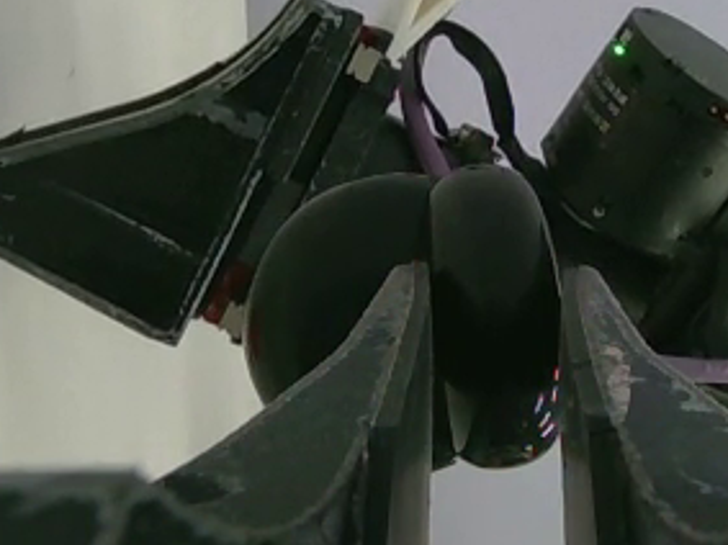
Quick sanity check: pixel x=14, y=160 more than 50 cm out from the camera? No
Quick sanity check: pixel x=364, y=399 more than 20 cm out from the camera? No
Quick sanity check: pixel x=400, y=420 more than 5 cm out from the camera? Yes
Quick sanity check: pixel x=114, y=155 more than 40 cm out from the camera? No
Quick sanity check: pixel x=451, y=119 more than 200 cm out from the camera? No
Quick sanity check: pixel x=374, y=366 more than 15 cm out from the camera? No
